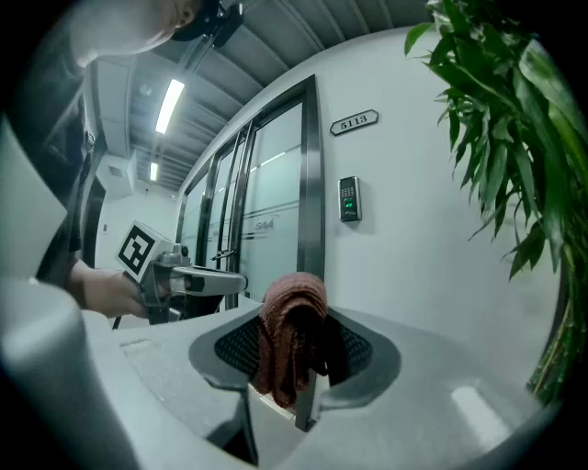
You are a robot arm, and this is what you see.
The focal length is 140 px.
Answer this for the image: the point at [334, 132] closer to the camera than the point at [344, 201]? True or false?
false

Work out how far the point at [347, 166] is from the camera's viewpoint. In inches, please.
23.0 in

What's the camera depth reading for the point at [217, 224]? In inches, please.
57.9 in

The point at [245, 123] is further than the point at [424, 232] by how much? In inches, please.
39.2 in

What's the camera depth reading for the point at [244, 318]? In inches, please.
2.9 in

